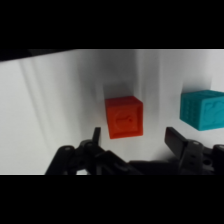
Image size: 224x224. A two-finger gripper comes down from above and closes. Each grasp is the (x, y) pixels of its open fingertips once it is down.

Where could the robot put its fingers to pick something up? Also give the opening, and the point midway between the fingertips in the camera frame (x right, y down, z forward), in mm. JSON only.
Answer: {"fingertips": [[101, 117], [144, 112]], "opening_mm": 78, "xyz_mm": [19, 3, 218]}

